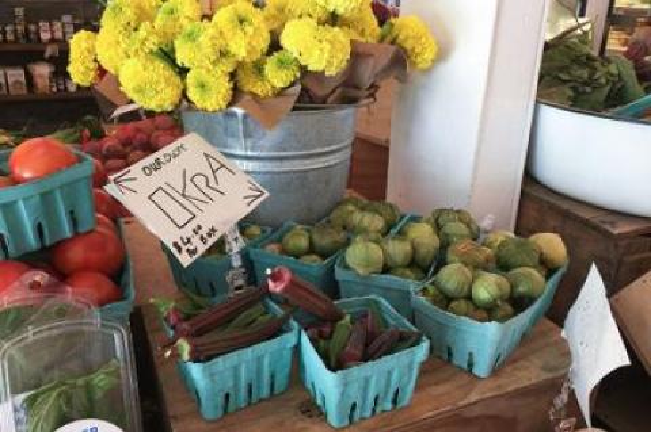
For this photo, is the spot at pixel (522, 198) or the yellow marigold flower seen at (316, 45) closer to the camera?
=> The yellow marigold flower seen at (316, 45)
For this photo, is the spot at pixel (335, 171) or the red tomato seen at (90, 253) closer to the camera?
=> The red tomato seen at (90, 253)
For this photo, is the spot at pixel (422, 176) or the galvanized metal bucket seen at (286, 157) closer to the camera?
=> The galvanized metal bucket seen at (286, 157)
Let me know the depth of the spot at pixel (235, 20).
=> 116.6 cm
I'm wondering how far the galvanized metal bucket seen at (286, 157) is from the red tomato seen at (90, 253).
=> 31.1 cm
